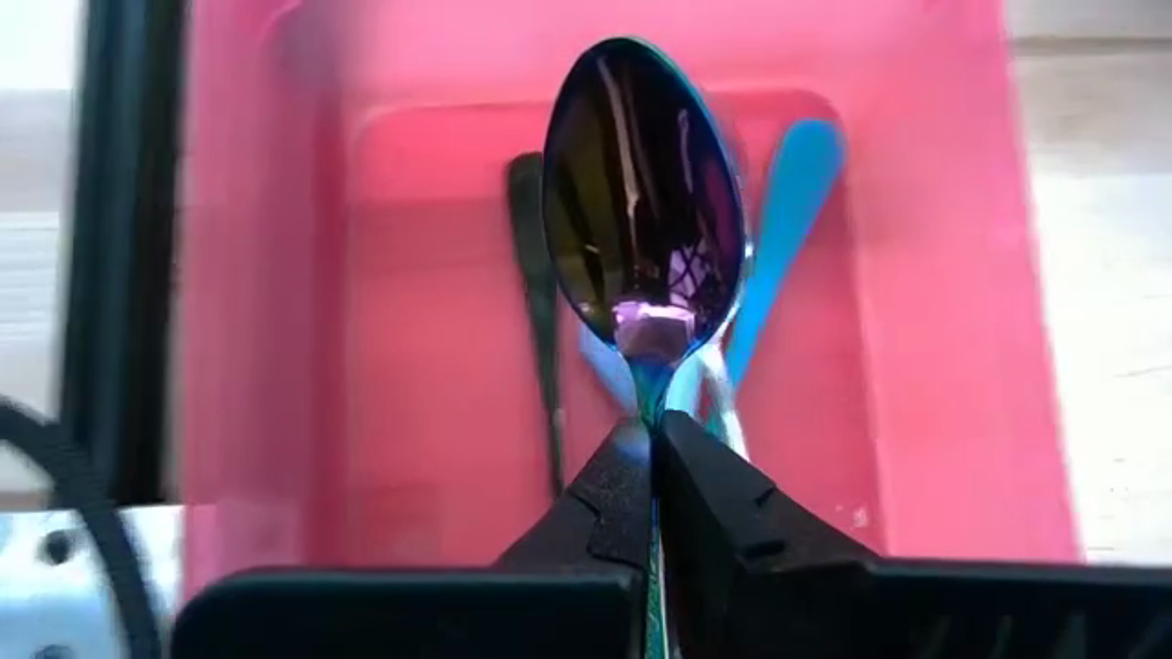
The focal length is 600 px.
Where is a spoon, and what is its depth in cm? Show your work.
Position in the image: (641, 191)
Edges: (591, 49), (686, 357)
Size in pixels = √((686 - 591)² + (357 - 49)²) = 322 px
Actual size ≈ 5.8 cm
Depth = focal length × actual size / size in pixels = 600 × 5.8 / 322 = 10.8 cm
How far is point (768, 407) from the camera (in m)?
0.18
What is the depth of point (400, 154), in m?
0.19
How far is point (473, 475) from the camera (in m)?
0.18
